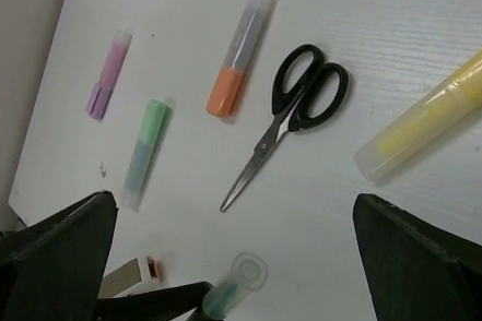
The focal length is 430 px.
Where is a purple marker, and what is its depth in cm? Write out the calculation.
Pixel: (108, 73)
Edge pixels: (92, 118), (123, 32)
Size in pixels = √((123 − 92)² + (118 − 32)²) = 91 px
Actual size ≈ 11.6 cm
Depth = focal length × actual size ÷ size in pixels = 430 × 11.6 ÷ 91 = 54.8 cm
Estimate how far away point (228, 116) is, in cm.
38.8
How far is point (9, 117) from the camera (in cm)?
71.3
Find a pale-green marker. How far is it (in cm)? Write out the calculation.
Pixel: (147, 150)
Edge pixels: (126, 205), (161, 101)
Size in pixels = √((161 − 126)² + (205 − 101)²) = 110 px
Actual size ≈ 11.9 cm
Depth = focal length × actual size ÷ size in pixels = 430 × 11.9 ÷ 110 = 46.5 cm
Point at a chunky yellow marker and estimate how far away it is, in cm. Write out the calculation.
Pixel: (449, 106)
Edge pixels: (435, 90), (458, 120)
Size in pixels = √((458 − 435)² + (120 − 90)²) = 38 px
Actual size ≈ 2.2 cm
Depth = focal length × actual size ÷ size in pixels = 430 × 2.2 ÷ 38 = 24.9 cm
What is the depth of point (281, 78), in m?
0.345
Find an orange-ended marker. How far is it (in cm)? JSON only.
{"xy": [238, 57], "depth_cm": 37.5}
